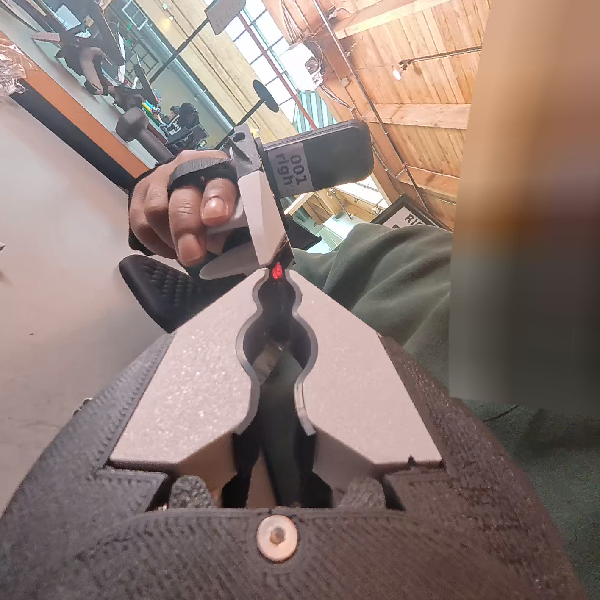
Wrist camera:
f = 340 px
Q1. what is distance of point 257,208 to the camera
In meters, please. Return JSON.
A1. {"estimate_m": 0.170}

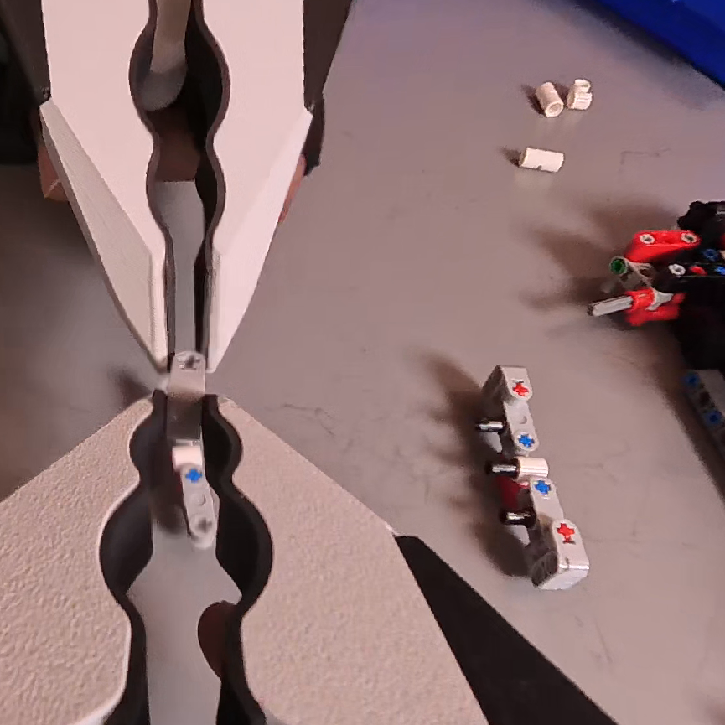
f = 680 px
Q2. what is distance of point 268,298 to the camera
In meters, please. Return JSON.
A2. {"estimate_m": 0.257}

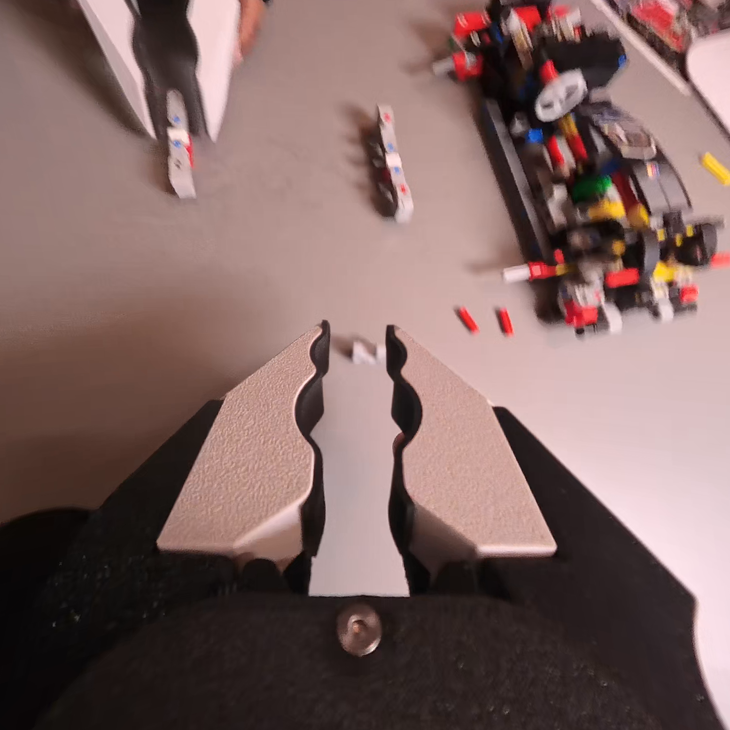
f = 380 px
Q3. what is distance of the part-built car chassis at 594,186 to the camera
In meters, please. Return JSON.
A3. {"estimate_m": 0.214}

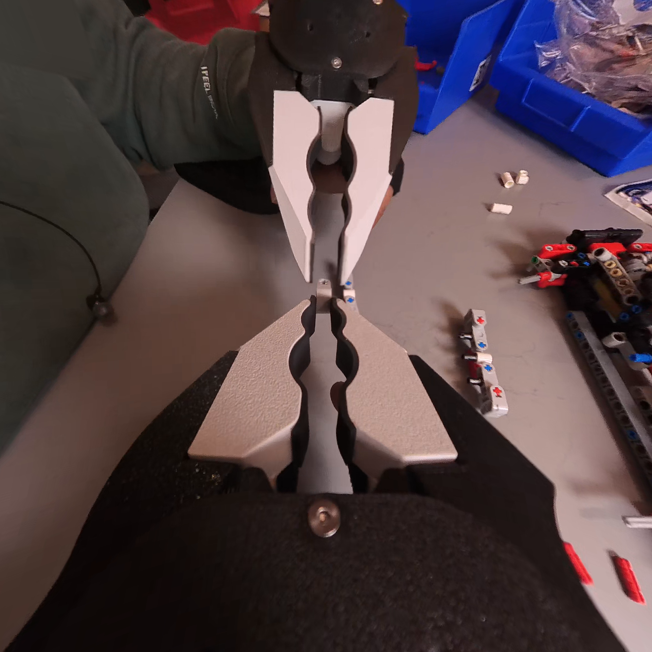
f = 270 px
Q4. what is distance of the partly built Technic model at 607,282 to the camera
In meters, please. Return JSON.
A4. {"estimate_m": 0.192}

